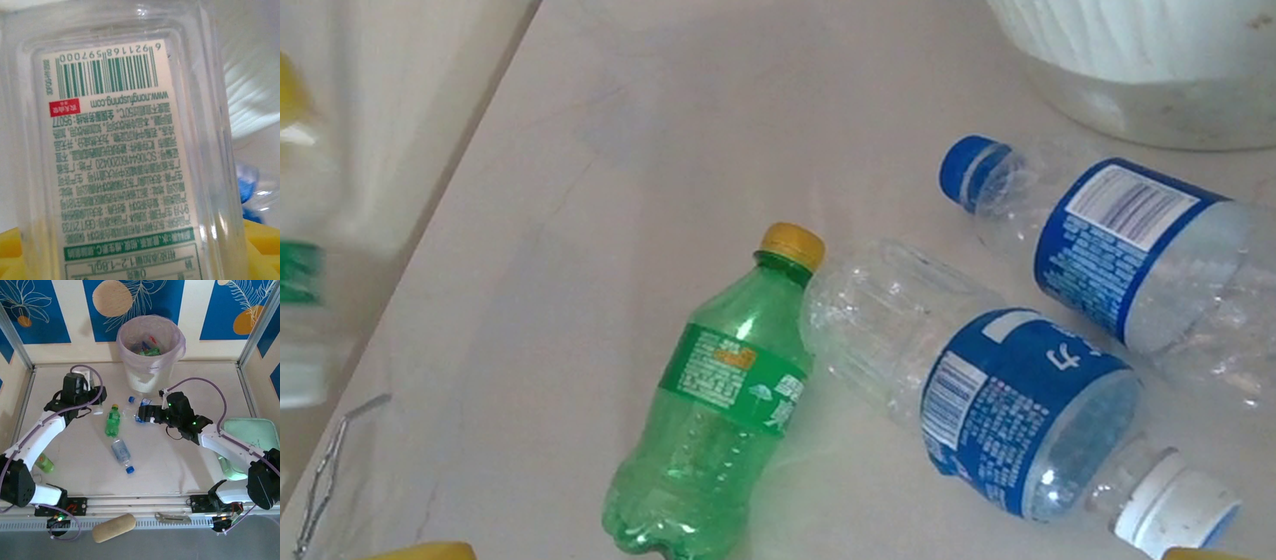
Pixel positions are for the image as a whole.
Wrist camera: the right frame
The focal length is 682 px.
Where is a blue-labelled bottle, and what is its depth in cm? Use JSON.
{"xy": [1019, 415], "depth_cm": 20.6}
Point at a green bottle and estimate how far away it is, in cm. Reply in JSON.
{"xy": [709, 407], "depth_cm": 28.3}
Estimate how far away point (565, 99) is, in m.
0.567
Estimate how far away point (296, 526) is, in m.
0.537
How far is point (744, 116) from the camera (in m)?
0.432
